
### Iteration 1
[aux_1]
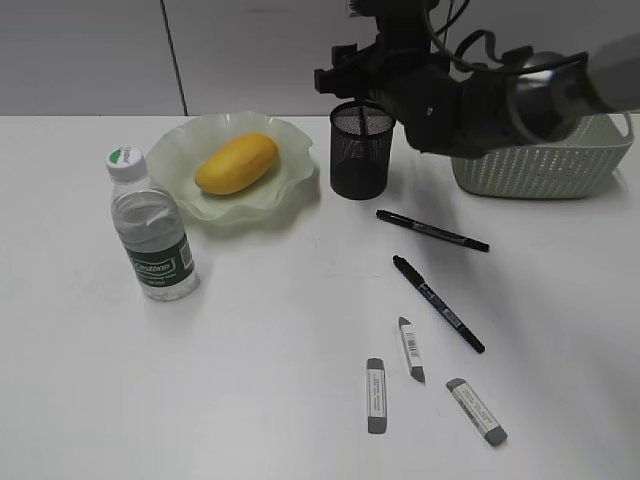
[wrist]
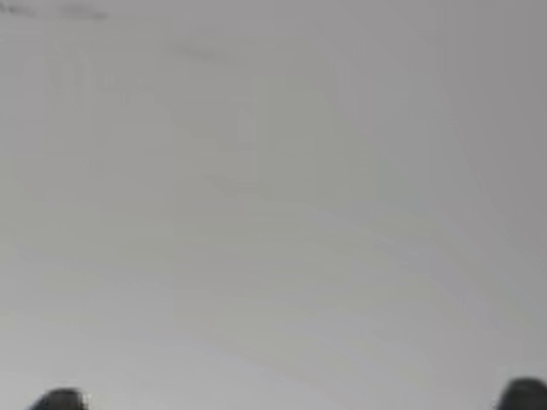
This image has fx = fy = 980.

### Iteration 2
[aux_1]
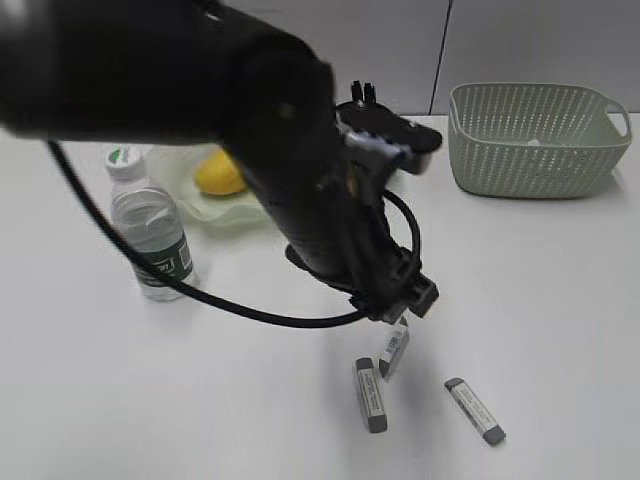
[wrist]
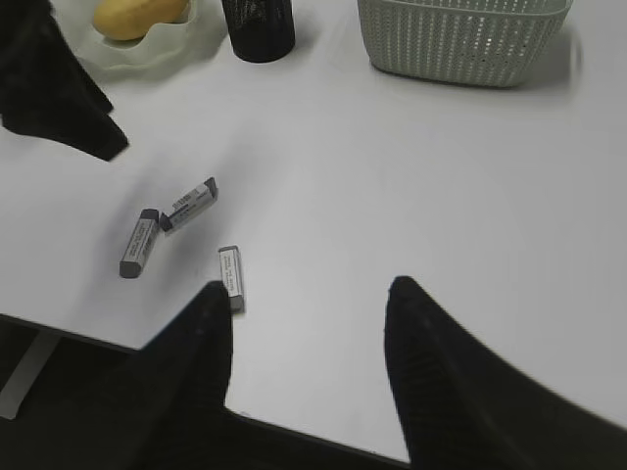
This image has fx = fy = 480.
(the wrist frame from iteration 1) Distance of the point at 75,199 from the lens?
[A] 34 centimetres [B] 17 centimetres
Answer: [A] 34 centimetres
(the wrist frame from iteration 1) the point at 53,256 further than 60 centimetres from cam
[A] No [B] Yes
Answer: [A] No
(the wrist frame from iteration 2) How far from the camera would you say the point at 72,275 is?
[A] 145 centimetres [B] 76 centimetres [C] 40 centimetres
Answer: [C] 40 centimetres
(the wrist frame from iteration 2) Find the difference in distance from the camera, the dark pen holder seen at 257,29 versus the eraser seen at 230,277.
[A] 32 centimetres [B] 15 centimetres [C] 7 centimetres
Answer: [B] 15 centimetres
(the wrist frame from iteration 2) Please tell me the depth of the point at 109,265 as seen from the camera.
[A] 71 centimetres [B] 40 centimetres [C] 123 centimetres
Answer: [B] 40 centimetres
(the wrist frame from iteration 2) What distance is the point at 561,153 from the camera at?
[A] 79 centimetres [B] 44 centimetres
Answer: [B] 44 centimetres
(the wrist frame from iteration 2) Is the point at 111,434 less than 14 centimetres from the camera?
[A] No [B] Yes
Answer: [B] Yes
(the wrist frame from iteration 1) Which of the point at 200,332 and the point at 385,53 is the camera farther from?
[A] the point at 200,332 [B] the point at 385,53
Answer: [A] the point at 200,332
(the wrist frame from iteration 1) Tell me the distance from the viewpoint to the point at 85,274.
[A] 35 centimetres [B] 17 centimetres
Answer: [A] 35 centimetres
